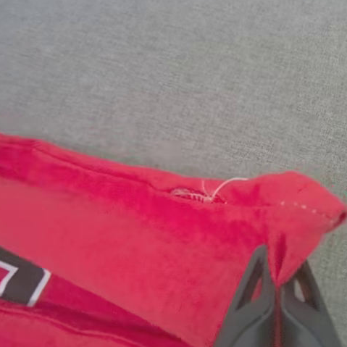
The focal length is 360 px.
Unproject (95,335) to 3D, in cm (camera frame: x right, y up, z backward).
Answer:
(-3.6, -7.6, -17.8)

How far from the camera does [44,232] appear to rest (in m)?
0.200

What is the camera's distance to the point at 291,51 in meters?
0.238

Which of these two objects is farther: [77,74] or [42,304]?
[77,74]

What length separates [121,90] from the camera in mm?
249

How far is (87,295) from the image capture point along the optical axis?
0.190 meters

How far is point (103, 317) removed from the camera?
184 millimetres

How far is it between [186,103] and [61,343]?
148 millimetres

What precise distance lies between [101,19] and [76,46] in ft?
0.092

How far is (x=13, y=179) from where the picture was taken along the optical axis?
0.225 metres

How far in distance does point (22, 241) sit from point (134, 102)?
102mm

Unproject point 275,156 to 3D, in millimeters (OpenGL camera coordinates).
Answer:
(59, 10, -206)

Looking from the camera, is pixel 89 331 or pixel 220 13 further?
pixel 220 13

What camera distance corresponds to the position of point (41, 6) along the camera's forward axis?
301mm

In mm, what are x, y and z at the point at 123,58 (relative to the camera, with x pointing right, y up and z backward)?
(-32, 77, -261)

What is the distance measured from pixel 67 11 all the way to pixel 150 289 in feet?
0.717

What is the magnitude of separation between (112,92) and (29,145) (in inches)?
2.32

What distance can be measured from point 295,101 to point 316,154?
4.0 centimetres

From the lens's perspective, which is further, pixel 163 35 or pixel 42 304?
pixel 163 35

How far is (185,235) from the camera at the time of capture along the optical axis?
183 millimetres

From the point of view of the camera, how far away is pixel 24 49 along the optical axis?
282mm
